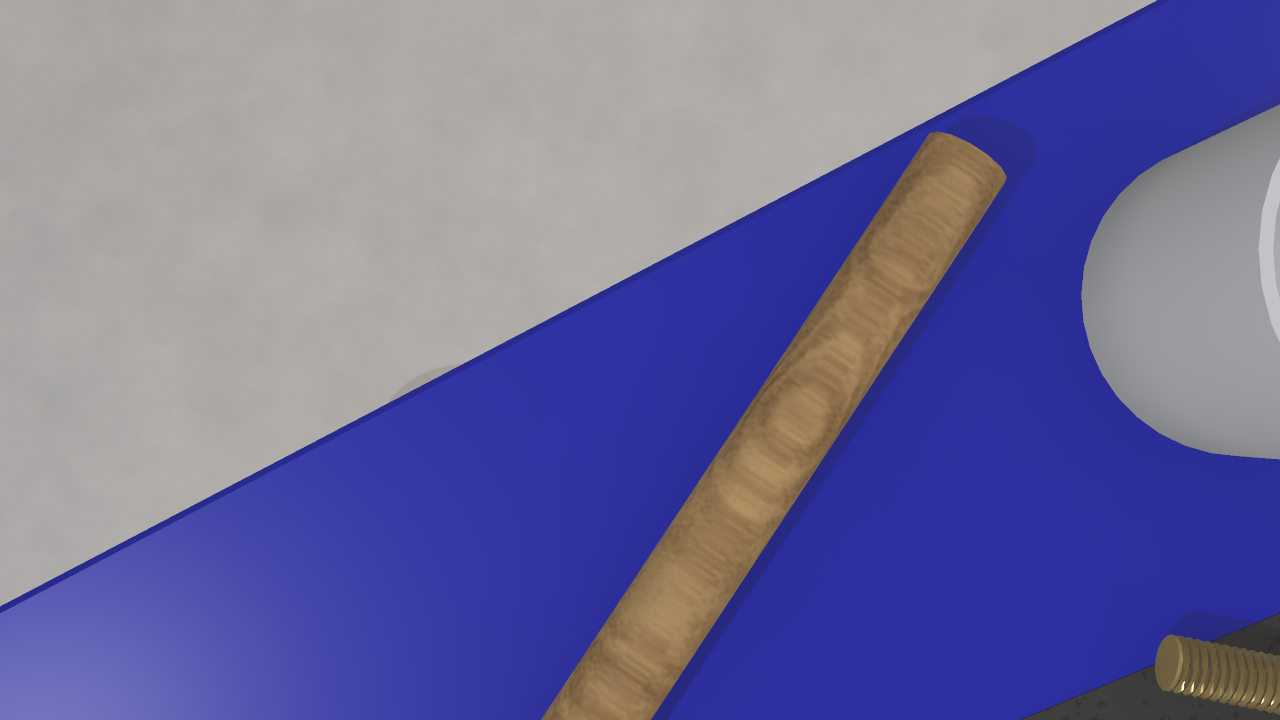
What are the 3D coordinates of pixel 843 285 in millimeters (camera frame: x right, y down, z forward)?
(55, -20, 348)

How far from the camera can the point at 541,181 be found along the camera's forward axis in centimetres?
100.7

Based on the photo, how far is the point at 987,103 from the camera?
0.371 metres

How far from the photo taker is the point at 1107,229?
360mm

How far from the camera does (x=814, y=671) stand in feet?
1.198

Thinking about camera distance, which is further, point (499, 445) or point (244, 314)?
point (244, 314)

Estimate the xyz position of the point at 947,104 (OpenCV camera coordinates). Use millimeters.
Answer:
(242, -201, 1010)

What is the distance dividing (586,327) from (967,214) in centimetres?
11.0

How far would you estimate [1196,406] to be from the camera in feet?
1.057

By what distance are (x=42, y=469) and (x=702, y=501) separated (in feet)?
2.665

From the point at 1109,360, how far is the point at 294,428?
0.758 meters

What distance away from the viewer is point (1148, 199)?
13.25 inches

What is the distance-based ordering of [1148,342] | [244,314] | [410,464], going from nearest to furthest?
1. [1148,342]
2. [410,464]
3. [244,314]

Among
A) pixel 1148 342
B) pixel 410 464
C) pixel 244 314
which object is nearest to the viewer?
pixel 1148 342

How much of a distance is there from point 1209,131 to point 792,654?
0.633 feet

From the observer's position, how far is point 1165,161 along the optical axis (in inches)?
14.08

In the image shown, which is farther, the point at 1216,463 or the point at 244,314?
the point at 244,314

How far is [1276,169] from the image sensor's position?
10.41 inches

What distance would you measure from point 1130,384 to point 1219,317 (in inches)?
2.74

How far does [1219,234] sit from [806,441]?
0.373 feet

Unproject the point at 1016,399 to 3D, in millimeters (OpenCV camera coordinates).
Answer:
(108, 11, 368)

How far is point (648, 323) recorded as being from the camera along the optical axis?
36.9cm

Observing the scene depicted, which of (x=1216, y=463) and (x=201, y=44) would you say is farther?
(x=201, y=44)
